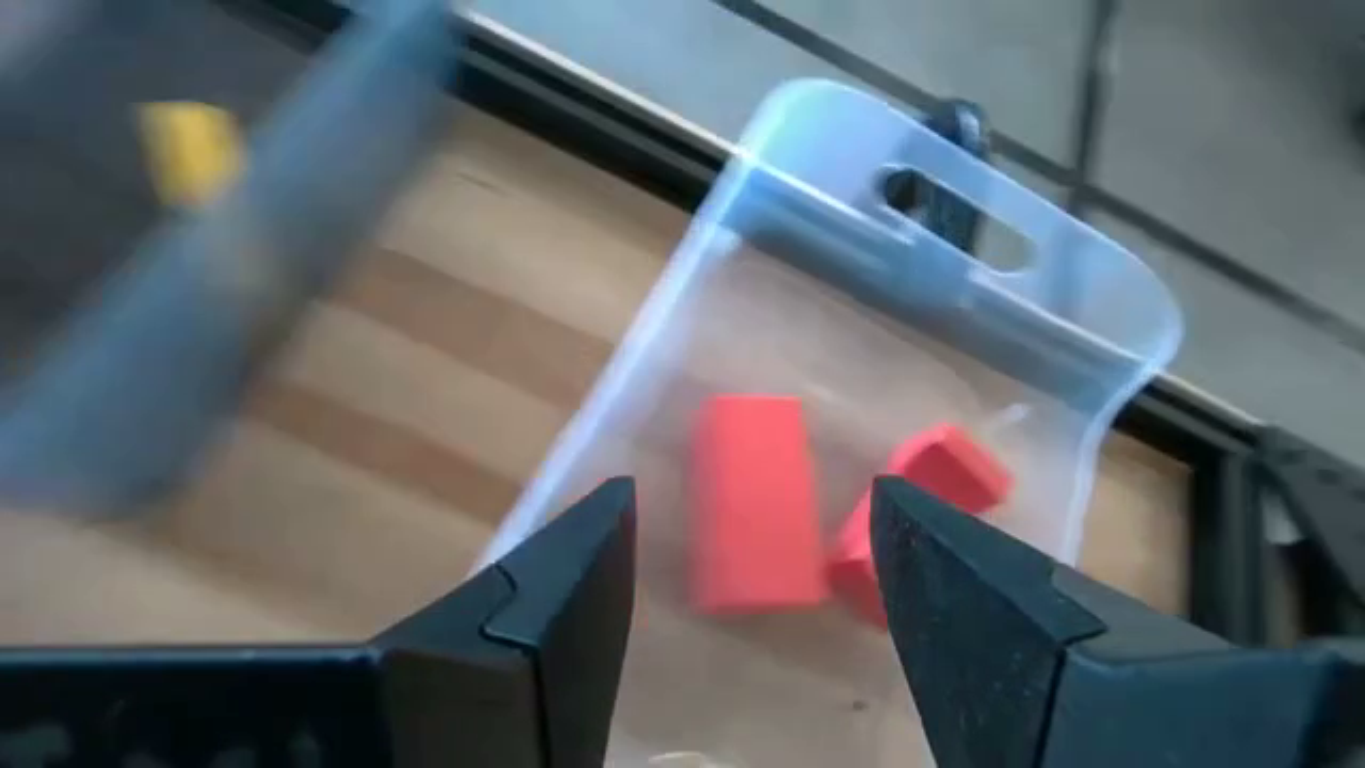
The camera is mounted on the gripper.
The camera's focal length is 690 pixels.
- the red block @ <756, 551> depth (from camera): 193 millimeters.
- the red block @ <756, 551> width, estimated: 35 millimeters.
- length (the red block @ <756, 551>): 62 millimeters.
